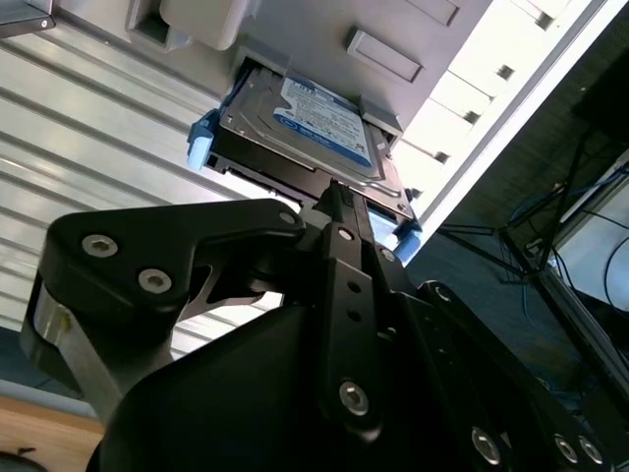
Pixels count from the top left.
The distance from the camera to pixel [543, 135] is 113.0 centimetres.
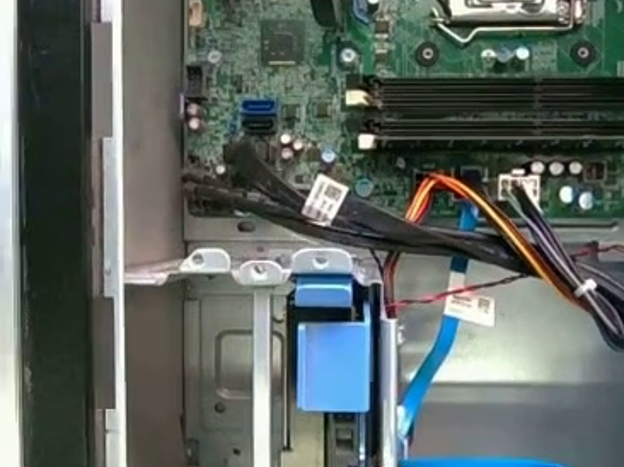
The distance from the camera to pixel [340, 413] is 20.1 centimetres.
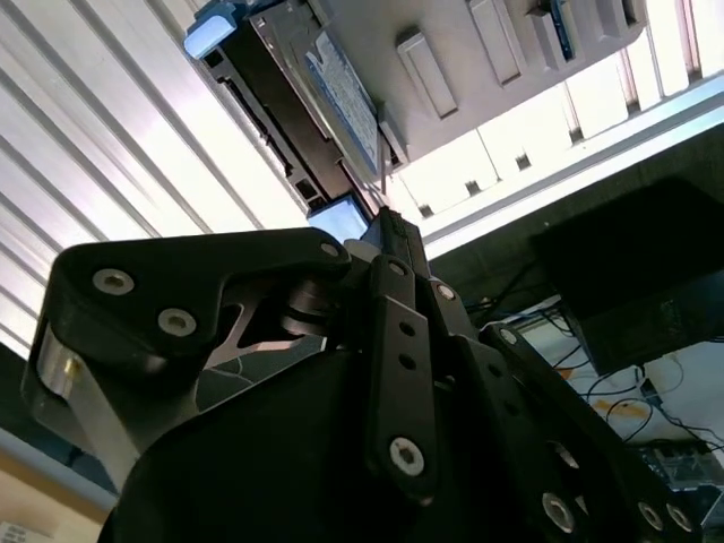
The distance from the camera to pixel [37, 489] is 64.9 centimetres.
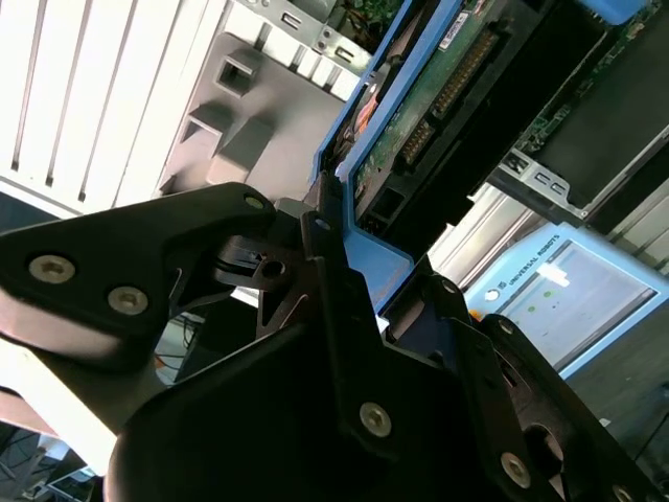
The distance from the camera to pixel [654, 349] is 169.6 centimetres.
